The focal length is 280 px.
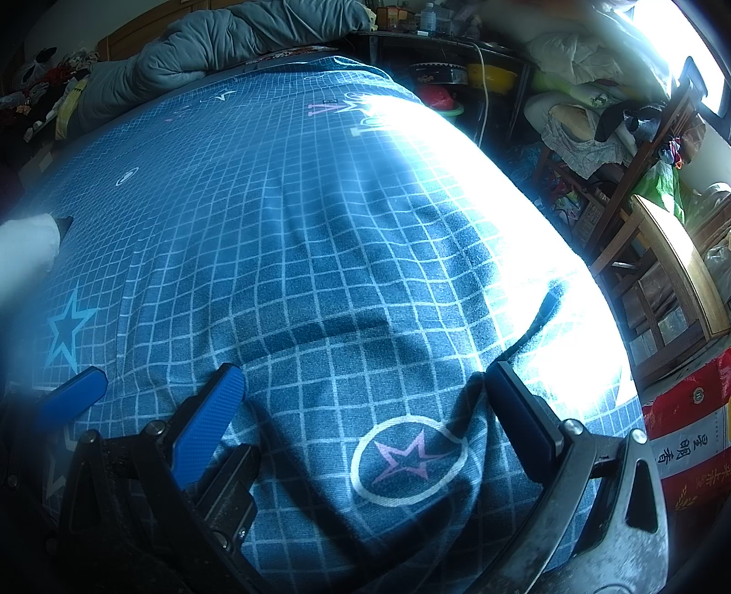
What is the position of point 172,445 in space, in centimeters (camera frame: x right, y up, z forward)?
(-5.3, -4.1, 5.8)

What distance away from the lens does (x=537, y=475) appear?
5.9cm

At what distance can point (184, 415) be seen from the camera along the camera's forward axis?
0.069 meters

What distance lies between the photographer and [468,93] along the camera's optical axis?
919 millimetres

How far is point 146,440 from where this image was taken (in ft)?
0.183

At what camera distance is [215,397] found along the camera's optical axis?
83mm

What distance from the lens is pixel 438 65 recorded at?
2.713ft

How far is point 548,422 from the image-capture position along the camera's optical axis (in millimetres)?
65

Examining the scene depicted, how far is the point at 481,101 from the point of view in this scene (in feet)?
3.053

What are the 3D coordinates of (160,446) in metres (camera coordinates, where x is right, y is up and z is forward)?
(-0.057, -0.041, 0.056)

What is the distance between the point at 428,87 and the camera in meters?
0.869
